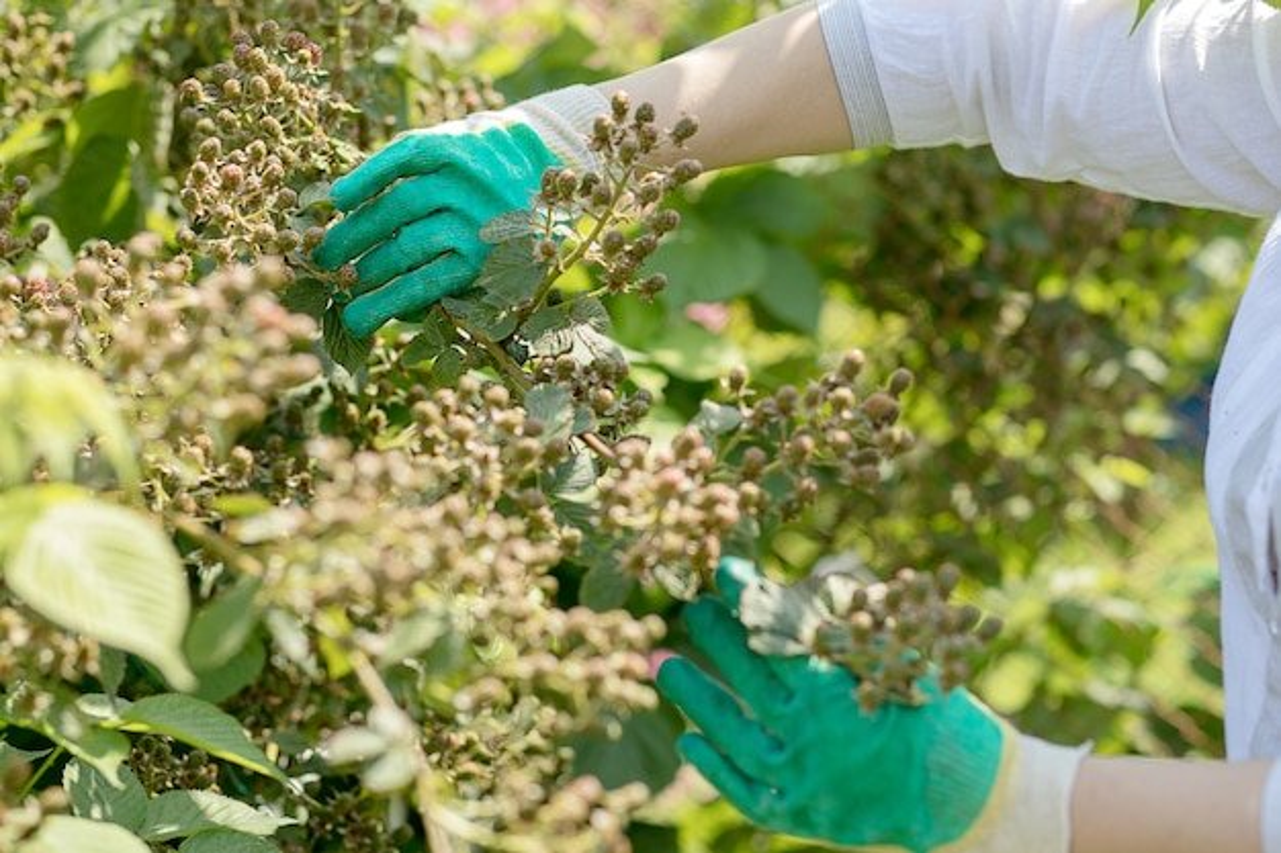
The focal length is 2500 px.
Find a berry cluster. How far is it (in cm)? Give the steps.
Position in the image: (872, 629)
Edges: (739, 610), (993, 639)
Span in the image = √((993 - 739)² + (639 - 610)²) = 256 px
Physical span ≈ 13.4 cm
Distance = focal length · physical span / span in the image = 2500 · 13.4 / 256 = 130.9 cm
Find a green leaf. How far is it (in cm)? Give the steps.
Position in the image: (197, 729)
Edges: (134, 704), (289, 780)
Span in the image = √((289 - 134)² + (780 - 704)²) = 173 px
Physical span ≈ 9.3 cm
Distance = focal length · physical span / span in the image = 2500 · 9.3 / 173 = 134.4 cm
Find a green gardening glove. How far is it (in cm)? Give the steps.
Position in the image: (447, 201)
Edges: (344, 309), (590, 88)
Span in the image = √((590 - 344)² + (309 - 88)²) = 331 px
Physical span ≈ 20.5 cm
Distance = focal length · physical span / span in the image = 2500 · 20.5 / 331 = 154.8 cm
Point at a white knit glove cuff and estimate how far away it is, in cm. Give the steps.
Position in the image: (565, 123)
Edges: (531, 99), (598, 160)
Span in the image = √((598 - 531)² + (160 - 99)²) = 91 px
Physical span ≈ 6.0 cm
Distance = focal length · physical span / span in the image = 2500 · 6.0 / 91 = 164.8 cm
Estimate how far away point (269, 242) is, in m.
1.457
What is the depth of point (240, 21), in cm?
187.1
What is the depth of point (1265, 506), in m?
1.446
